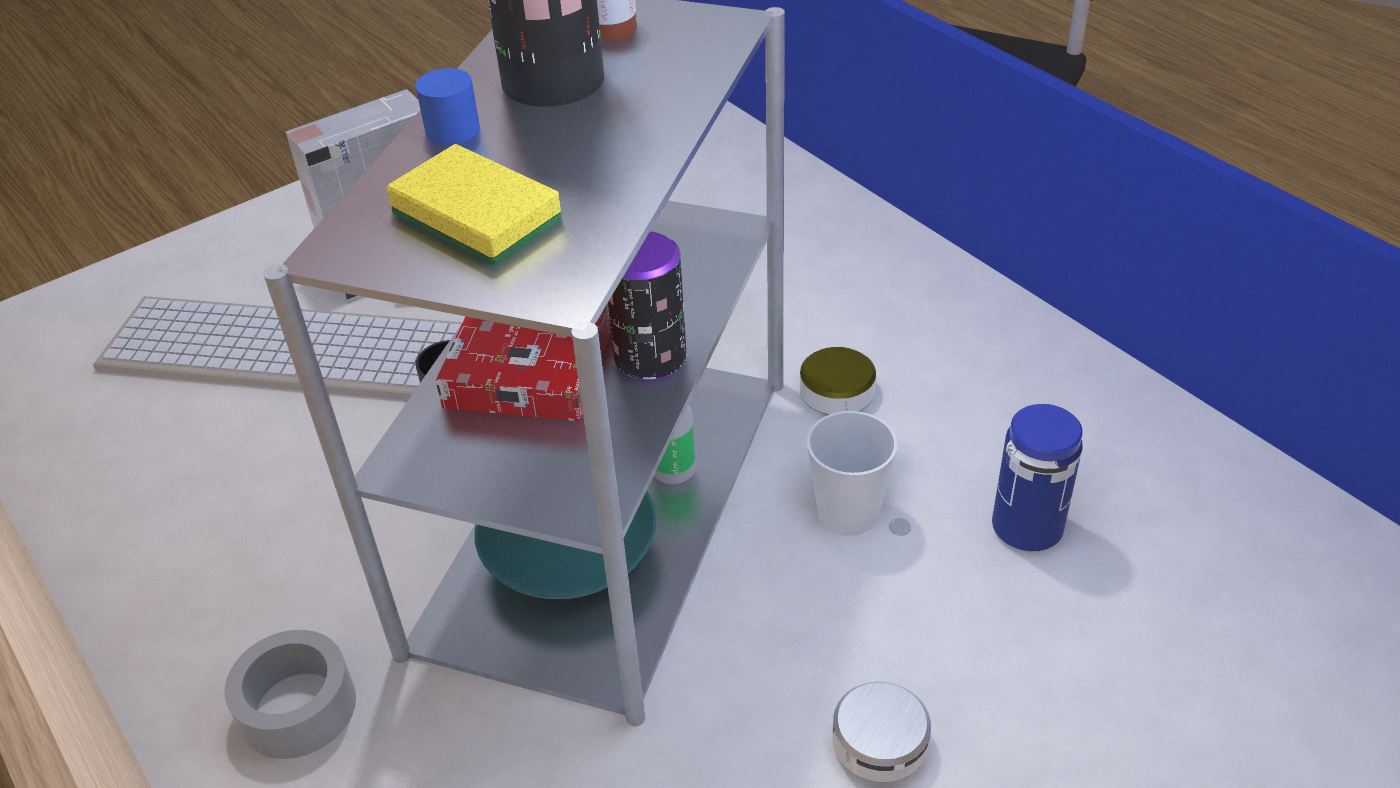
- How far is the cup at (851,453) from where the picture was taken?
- Roughly 1.36 metres.
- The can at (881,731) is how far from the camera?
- Roughly 1.15 metres.
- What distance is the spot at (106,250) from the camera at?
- Roughly 3.00 metres.
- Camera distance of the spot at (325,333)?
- Roughly 1.60 metres.
